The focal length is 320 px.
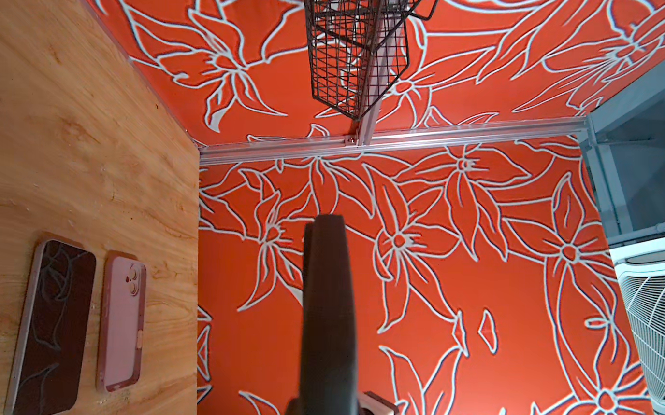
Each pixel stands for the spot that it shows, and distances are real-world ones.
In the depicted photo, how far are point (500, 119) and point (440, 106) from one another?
0.614 feet

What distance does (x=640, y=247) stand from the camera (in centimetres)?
187.6

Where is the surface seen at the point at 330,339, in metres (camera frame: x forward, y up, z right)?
(0.065, -0.025, 0.000)

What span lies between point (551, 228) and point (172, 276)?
2.722ft

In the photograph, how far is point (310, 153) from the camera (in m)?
0.823

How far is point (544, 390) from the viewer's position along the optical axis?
0.692 meters

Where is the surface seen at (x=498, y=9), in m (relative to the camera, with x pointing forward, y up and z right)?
(0.513, 0.272, 0.243)

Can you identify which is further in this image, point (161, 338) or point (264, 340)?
point (264, 340)

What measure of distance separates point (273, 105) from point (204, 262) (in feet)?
1.225

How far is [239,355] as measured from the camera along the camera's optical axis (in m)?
0.697

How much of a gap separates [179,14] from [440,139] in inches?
24.27

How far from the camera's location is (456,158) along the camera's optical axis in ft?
2.741

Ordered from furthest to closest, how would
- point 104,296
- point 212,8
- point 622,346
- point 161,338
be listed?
point 622,346 → point 161,338 → point 212,8 → point 104,296

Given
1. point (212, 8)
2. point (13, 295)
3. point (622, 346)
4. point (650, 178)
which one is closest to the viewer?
point (13, 295)

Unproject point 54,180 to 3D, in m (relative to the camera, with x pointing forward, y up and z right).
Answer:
(0.313, 0.025, -0.279)

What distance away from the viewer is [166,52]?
51.3 centimetres

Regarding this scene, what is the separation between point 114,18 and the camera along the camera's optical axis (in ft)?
1.470

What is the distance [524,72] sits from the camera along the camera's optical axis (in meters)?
0.657

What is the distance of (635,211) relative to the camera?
2.381 m

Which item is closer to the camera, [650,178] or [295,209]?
[295,209]

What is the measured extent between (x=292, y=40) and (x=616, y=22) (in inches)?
20.37

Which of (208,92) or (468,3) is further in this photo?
(208,92)

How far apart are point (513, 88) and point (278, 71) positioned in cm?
47.8
